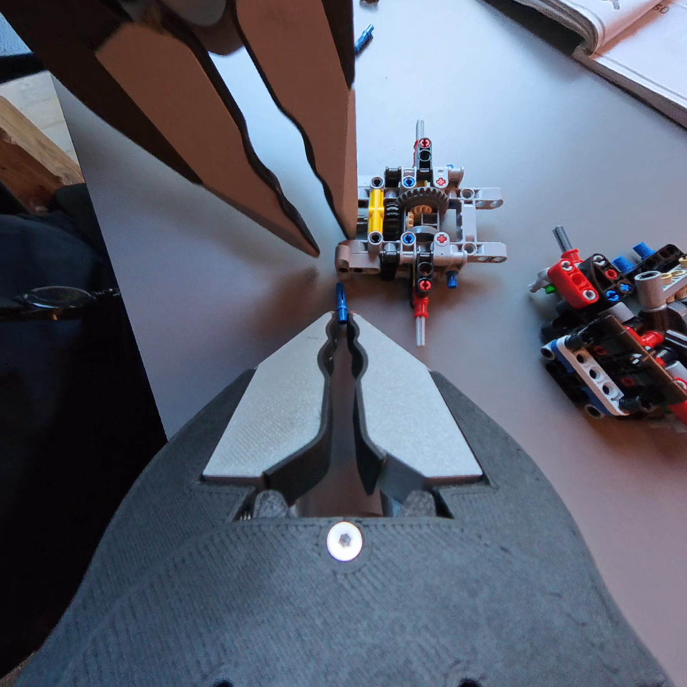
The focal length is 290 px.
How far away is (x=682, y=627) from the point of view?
0.386 ft

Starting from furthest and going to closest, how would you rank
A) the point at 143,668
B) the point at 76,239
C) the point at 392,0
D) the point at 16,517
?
the point at 76,239, the point at 392,0, the point at 16,517, the point at 143,668

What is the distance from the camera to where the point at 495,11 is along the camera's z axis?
21.4 centimetres

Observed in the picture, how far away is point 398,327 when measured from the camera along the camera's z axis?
0.156 meters

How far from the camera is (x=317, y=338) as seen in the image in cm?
11.2

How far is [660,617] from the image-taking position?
0.391ft

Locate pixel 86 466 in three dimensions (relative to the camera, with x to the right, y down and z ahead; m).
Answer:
(-0.173, 0.082, 0.193)

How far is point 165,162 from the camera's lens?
0.106 m

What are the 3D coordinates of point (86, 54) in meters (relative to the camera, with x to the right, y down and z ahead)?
(-0.074, -0.083, 0.083)

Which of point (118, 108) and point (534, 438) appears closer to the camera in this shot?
point (118, 108)

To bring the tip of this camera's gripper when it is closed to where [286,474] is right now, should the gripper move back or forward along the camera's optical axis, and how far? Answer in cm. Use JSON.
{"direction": "back", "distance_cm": 8.7}

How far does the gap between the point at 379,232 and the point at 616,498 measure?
0.164 metres

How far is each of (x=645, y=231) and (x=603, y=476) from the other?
0.456ft

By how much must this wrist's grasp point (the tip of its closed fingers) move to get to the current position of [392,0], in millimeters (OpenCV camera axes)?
(38, -250, 69)

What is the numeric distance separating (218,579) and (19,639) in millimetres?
382

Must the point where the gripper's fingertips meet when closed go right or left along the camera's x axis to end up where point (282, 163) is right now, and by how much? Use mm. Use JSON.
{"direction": "left", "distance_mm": 39}

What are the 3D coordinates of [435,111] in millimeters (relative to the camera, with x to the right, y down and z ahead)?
(61, -155, 193)

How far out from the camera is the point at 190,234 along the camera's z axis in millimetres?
175

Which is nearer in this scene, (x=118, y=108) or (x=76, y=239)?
(x=118, y=108)

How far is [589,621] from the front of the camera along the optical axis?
1.73 inches

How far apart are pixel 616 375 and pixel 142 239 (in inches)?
10.13

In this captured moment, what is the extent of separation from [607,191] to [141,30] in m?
0.233

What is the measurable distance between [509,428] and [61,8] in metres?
0.213

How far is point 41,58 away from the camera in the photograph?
0.082 meters

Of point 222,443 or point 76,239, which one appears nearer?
point 222,443

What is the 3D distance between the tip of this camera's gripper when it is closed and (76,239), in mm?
279

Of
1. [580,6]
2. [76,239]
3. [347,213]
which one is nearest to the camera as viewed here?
[347,213]
